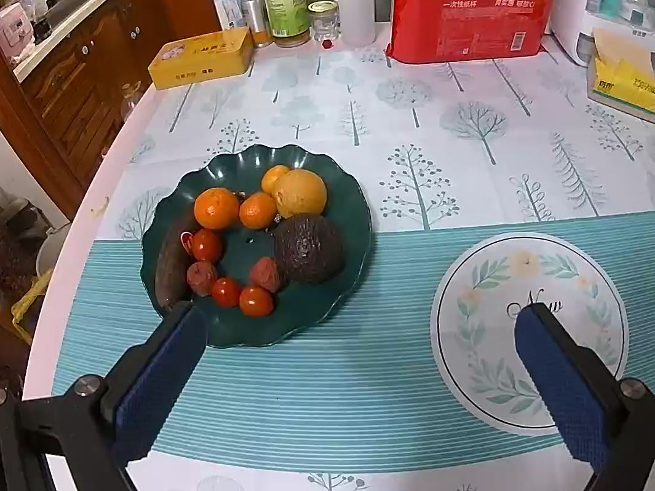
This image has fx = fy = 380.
Query: the depth at the fruit plate located at (302,303)?
Result: about 12.7 inches
Query: Estimate, in the real 3D scene, the distance from the yellow tissue pack located at (623,82) to the fruit plate located at (302,303).
Result: about 21.9 inches
Query: Tell me how wide the dark avocado is.
Result: about 2.3 inches
Query: Which is nearest the camera out of the dark avocado and the yellow tissue pack located at (623,82)?
Result: the dark avocado
